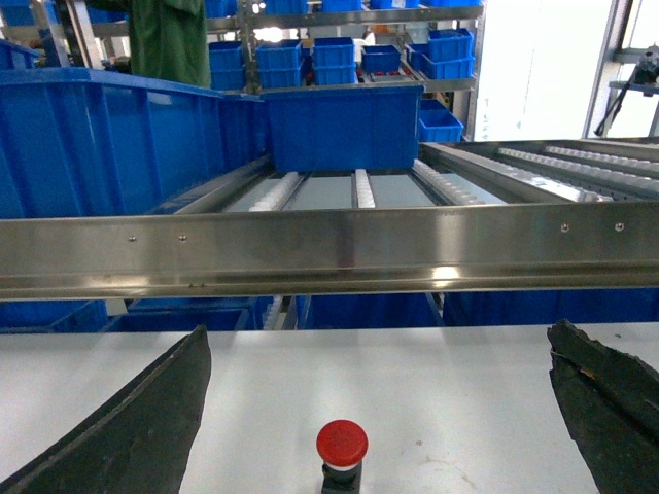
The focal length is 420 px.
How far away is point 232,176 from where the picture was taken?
726 millimetres

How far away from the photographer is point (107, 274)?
17.99 inches

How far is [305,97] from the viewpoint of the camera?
854 mm

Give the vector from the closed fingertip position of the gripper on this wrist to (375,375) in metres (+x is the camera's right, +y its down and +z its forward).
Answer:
(0.032, 0.108, 0.361)

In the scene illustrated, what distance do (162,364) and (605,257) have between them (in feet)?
1.56

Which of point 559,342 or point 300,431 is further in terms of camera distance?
point 300,431

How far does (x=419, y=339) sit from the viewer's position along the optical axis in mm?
510

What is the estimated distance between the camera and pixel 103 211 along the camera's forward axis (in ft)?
1.53

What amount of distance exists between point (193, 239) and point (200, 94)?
376 millimetres

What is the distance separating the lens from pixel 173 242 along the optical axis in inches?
17.36

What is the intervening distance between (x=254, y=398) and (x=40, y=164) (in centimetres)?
33.4

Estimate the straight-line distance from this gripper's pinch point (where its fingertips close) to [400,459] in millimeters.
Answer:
314

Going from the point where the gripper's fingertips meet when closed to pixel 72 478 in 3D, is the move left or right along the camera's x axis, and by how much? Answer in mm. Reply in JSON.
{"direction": "left", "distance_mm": 48}

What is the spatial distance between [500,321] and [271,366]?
498 millimetres

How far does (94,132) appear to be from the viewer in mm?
443

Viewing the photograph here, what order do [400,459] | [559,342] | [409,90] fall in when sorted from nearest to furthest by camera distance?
[559,342] < [400,459] < [409,90]

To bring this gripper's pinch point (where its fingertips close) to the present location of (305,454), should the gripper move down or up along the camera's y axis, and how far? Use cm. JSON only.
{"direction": "down", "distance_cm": 15.5}

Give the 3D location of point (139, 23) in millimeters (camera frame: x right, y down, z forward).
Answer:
(-540, -636, 1131)

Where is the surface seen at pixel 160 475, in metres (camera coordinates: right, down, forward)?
(-0.034, 0.042, 0.080)

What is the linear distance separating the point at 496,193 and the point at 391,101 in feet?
1.06

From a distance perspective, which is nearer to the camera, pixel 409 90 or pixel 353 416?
pixel 353 416

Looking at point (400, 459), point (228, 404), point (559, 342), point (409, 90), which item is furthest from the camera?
point (409, 90)

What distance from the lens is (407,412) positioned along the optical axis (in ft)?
1.36

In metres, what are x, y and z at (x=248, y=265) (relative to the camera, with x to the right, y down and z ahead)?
(-0.096, 0.009, 0.449)

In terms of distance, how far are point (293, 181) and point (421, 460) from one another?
0.60 metres

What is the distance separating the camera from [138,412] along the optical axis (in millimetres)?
74

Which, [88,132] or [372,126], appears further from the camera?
[372,126]
